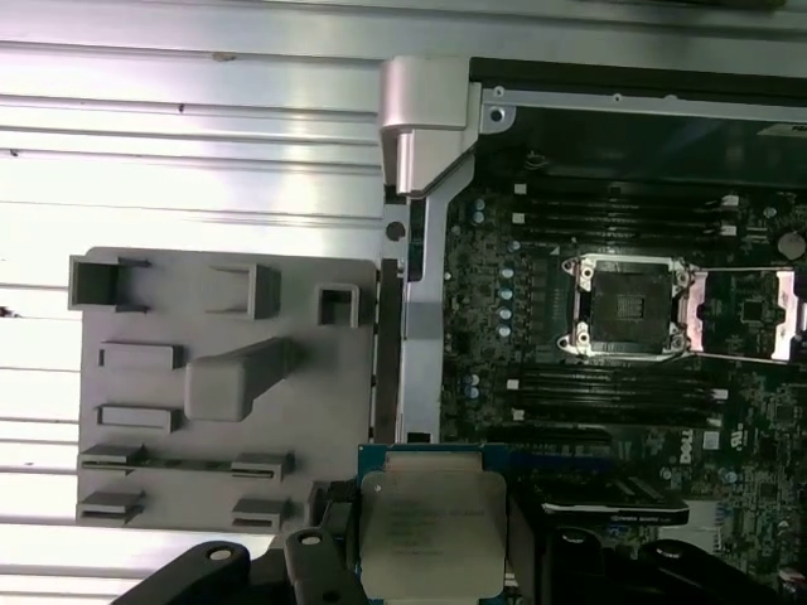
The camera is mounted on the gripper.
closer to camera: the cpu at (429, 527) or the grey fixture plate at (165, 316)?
the cpu
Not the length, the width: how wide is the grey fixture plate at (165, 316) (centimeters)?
approx. 21.8cm
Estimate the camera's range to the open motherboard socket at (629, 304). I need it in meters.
approx. 0.360m
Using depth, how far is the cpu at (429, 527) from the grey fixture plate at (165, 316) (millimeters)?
approx. 298mm
